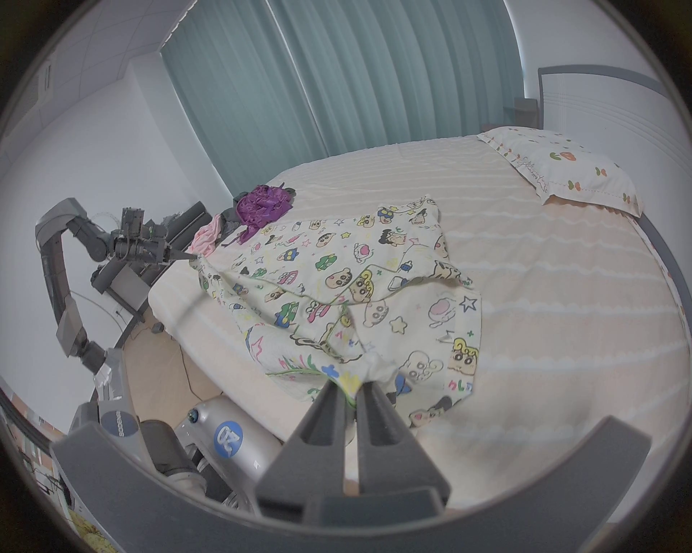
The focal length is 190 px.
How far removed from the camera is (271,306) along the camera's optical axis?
1.053 feet

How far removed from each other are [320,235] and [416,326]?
319 mm

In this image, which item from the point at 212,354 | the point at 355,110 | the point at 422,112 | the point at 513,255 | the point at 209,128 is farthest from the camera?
the point at 209,128

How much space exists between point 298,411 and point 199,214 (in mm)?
2742

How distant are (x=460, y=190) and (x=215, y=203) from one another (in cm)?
276.5

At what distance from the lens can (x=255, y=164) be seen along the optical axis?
5.885 feet

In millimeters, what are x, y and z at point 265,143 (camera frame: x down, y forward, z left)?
(-1373, 1567, 826)

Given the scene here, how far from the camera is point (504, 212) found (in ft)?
1.00

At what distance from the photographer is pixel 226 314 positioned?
1.180 ft

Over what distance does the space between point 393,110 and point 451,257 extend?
4.762 feet

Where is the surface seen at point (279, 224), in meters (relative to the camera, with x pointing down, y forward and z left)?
(-0.181, 0.614, 0.228)

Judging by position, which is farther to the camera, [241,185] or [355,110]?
[241,185]

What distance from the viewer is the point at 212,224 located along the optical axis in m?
0.72

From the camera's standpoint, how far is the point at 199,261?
39.6cm

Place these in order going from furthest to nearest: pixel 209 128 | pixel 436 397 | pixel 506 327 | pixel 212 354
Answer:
pixel 209 128
pixel 212 354
pixel 506 327
pixel 436 397

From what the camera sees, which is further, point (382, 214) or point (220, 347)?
point (382, 214)

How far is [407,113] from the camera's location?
3.492 feet

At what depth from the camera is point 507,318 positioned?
0.18 meters

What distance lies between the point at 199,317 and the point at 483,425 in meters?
0.57

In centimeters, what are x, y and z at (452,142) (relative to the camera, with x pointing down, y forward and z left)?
(-70.6, 76.6, -56.1)

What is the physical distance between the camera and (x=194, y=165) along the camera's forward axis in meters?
1.72

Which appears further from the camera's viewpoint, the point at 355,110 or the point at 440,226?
the point at 355,110

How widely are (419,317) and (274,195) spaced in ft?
2.27
